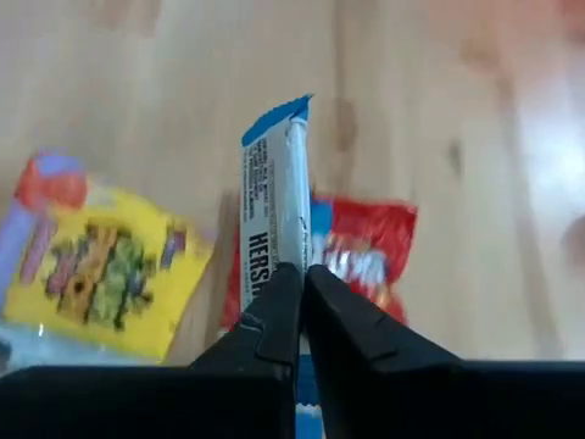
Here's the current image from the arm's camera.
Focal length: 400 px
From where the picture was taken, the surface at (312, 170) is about 198 millimetres away.
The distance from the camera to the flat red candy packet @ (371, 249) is 179 millimetres.
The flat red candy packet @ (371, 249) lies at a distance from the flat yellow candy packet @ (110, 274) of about 109 millimetres.
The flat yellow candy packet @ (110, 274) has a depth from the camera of 149 millimetres.
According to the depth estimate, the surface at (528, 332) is 205 millimetres from the camera.
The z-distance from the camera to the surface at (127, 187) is 169 millimetres.
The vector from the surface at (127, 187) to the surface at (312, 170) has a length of 88 millimetres.
